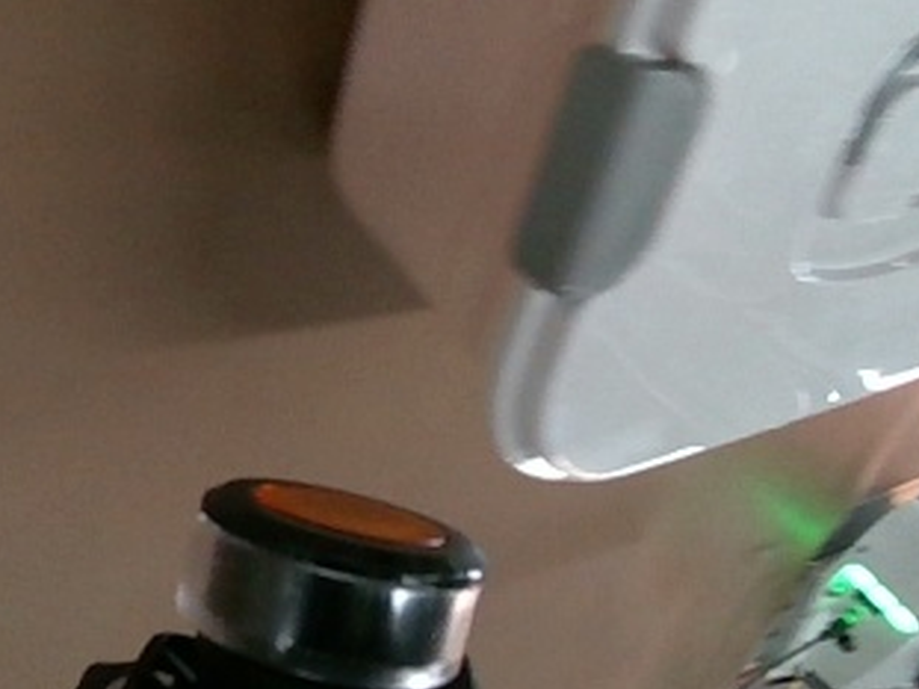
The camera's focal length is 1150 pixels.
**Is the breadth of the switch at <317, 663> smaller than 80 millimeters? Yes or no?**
Yes

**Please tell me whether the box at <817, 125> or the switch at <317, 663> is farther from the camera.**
The box is further away.

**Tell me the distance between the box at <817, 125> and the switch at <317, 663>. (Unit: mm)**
roughly 251 millimeters

